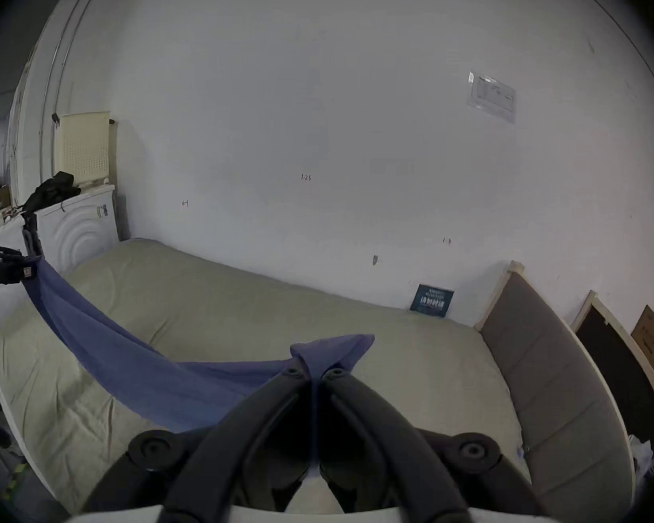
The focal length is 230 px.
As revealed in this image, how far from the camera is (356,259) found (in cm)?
95.6

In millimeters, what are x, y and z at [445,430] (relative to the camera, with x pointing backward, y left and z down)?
(-434, -317, 445)

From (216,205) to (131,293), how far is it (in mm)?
561

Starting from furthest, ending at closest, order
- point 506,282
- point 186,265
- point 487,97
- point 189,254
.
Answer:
point 189,254 → point 186,265 → point 506,282 → point 487,97

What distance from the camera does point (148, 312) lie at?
2.054 ft

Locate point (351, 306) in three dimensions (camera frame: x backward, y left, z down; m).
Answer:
(-0.929, -0.103, 0.187)

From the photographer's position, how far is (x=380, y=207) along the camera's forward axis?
85.4 cm

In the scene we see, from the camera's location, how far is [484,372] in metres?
0.608

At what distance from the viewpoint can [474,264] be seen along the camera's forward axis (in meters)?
0.862

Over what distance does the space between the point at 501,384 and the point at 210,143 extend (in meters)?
1.509

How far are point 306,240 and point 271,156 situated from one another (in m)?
0.385

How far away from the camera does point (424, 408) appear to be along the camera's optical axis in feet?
1.657

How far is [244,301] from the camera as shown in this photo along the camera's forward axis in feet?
2.730

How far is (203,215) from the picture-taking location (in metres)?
1.009

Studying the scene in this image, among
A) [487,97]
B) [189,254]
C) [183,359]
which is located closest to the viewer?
[183,359]

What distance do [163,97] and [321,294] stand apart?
133.2 centimetres

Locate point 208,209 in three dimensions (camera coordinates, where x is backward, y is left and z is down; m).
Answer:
(-0.988, 0.581, -0.255)

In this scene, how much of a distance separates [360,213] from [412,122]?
16.22 inches

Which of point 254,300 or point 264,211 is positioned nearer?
point 254,300

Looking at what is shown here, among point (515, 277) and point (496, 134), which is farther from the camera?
point (515, 277)

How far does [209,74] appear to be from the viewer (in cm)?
70.6

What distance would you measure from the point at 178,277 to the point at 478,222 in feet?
4.298

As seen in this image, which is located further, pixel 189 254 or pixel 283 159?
pixel 189 254
